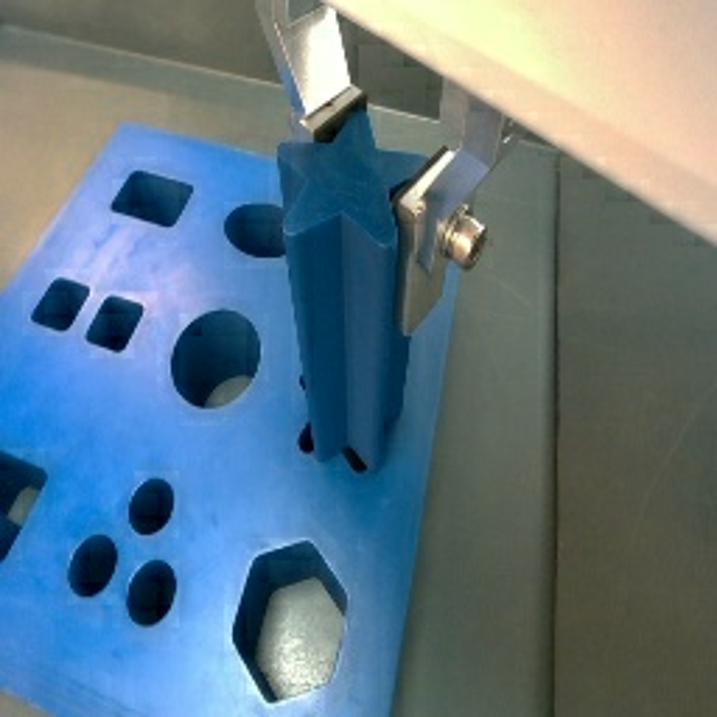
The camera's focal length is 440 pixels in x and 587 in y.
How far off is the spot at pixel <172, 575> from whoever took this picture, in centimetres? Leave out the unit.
17.7
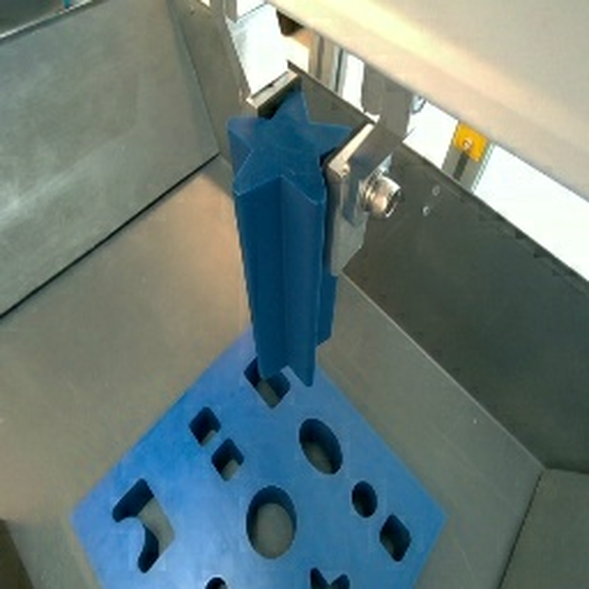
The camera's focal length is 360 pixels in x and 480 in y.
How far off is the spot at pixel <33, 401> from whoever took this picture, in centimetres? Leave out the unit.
38.9
